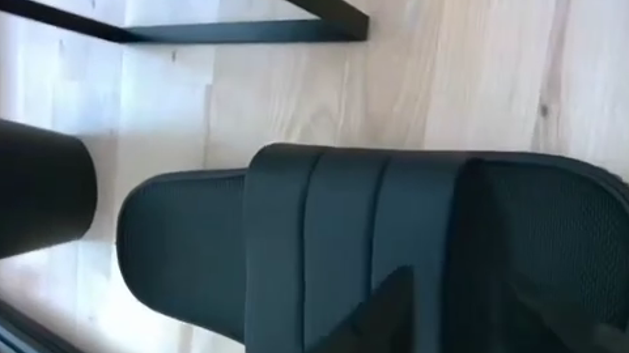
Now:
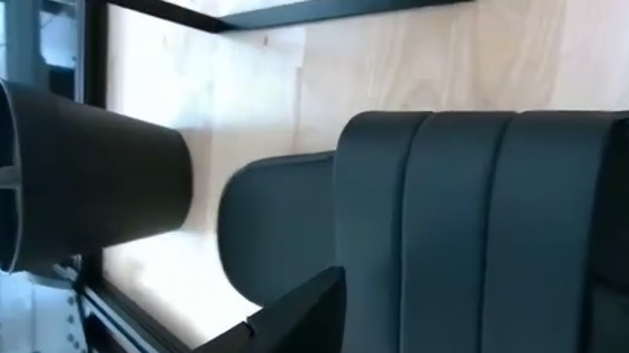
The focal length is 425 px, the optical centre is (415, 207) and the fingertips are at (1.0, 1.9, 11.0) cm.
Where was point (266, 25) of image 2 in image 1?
[175, 41]
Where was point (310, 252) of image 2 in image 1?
[218, 265]
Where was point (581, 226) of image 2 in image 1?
[439, 246]
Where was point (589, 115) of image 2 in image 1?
[446, 156]
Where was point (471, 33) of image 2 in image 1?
[362, 69]
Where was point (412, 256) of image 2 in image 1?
[313, 269]
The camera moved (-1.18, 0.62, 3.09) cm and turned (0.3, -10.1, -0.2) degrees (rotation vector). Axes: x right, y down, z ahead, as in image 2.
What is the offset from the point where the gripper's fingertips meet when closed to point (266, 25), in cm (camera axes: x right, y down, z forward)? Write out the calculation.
In image 1: (175, 41)
Lens distortion: small
Corrected for the turn = (175, 41) rotated by (-0.3, 10.1, 0.2) degrees = (267, 56)
Disparity in y = 56 - 25 = 31 px
Pixels from centre = 56 - 207 = -151 px
Depth = (focal length × move down - pixels from centre × move ahead) / disparity = (425 × 0.62 - (-151) × 3.09) / 31 = (263.5 - (-466.59)) / 31 = 730.09 / 31 = 23.6 cm
Right of the camera ≈ -8.4 cm
Down from the camera ≈ -10.2 cm
Offset = (right, down, depth) - fingertips = (-8.4, -10.2, 23.6) - (1.0, 1.9, 11.0) = (-9.4, -12.1, 12.6) cm
Between the fingers? no
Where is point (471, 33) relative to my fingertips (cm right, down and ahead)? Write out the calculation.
In image 1: (362, 69)
Lens distortion: small
Corrected for the turn = (362, 69) rotated by (-0.3, 10.1, 0.2) degrees = (438, 72)
Disparity in y = 72 - 33 = 39 px
Pixels from centre = 72 - 207 = -135 px
Depth = (focal length × move down - pixels from centre × move ahead) / disparity = (425 × 0.62 - (-135) × 3.09) / 39 = (263.5 - (-417.15)) / 39 = 680.65 / 39 = 17.5 cm
Right of the camera = (x - centre x) × depth / focal length = (471 - 415) × 17.5 / 425 = 2.3 cm
Down from the camera = (y - centre y) × depth / focal length = (33 - 207) × 17.5 / 425 = -7.2 cm
Offset = (right, down, depth) - fingertips = (2.3, -7.2, 17.5) - (1.0, 1.9, 11.0) = (1.3, -9.1, 6.5) cm
Between the fingers? no
